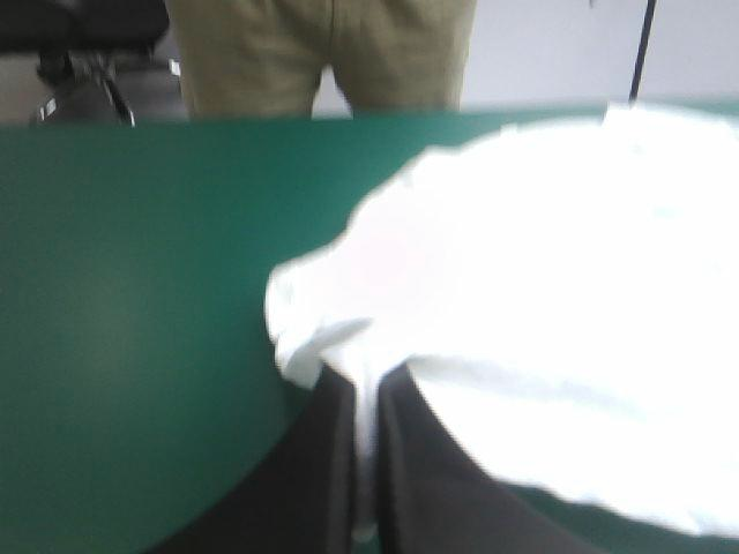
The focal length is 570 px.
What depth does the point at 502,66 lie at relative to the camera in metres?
1.828

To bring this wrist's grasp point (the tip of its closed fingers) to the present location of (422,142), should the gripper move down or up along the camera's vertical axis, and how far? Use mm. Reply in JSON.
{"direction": "up", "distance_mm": 123}

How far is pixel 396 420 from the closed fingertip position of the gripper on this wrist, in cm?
3.1

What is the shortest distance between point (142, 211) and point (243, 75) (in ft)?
1.136

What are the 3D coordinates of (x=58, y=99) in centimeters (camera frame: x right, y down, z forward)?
(-88.9, -43.3, 167.5)

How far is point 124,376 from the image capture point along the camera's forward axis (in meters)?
0.368

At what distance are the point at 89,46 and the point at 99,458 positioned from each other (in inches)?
45.57

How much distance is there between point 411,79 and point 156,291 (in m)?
0.488

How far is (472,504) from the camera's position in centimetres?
6.8

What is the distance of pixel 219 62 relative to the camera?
716 millimetres

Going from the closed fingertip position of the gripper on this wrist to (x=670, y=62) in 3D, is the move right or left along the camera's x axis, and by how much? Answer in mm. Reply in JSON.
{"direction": "right", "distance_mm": 956}

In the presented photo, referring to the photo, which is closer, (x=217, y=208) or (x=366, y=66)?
(x=217, y=208)

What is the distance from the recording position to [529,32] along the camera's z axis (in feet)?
6.301

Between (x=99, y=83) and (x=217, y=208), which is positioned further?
(x=99, y=83)

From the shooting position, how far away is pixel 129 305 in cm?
39.8

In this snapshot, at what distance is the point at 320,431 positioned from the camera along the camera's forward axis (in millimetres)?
87

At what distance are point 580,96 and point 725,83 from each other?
447mm

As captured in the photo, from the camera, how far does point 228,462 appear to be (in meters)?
0.339

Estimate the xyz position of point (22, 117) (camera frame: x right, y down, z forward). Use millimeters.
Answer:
(-1026, -395, 1730)

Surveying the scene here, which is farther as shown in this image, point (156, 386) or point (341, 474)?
point (156, 386)

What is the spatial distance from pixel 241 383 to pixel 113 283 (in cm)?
12.4

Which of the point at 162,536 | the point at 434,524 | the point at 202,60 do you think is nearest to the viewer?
the point at 434,524

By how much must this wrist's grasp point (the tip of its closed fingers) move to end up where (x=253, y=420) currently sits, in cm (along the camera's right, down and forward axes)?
(-7.0, 7.5, 23.3)

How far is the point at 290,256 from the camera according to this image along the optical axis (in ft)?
1.382

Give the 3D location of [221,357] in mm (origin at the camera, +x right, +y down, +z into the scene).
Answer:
(-95, 72, 377)

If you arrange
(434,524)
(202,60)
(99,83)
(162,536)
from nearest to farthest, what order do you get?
(434,524) → (162,536) → (202,60) → (99,83)

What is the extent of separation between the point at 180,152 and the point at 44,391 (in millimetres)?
211
